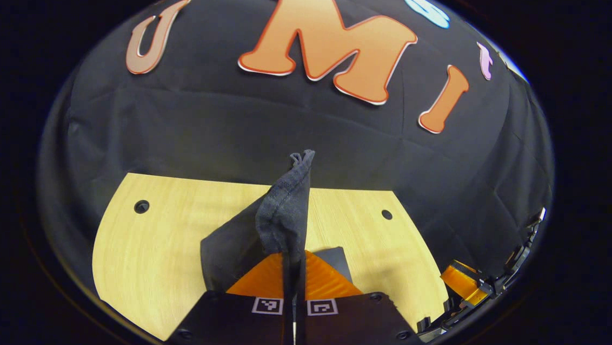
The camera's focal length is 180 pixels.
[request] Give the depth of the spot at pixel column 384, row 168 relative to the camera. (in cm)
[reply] It's 57.4cm away.
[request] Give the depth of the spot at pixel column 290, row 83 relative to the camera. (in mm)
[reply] 346mm or so.
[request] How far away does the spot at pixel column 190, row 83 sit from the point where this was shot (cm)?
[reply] Maybe 28.3cm.
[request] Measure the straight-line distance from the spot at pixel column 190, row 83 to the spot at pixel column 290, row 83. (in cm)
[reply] Looks like 23.9cm.
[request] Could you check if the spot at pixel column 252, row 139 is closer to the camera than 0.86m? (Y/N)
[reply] Y
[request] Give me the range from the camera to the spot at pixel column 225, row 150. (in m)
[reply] The depth is 0.448m.
